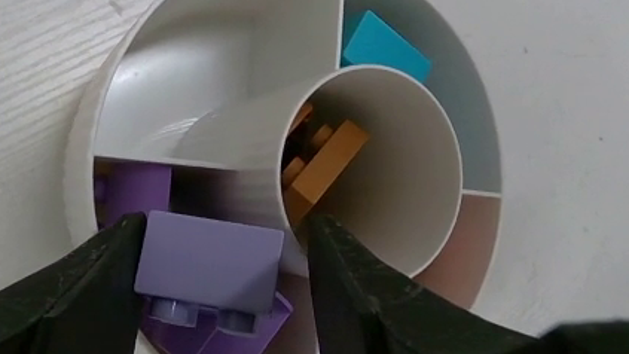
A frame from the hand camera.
Suppose the camera faces due south. Is the brown lego at x=350, y=139 on the east or west side of the purple lego at x=201, y=262? West.
If this photo were flipped horizontally, which side would the purple lego at x=201, y=262 be on, left or right? Right.
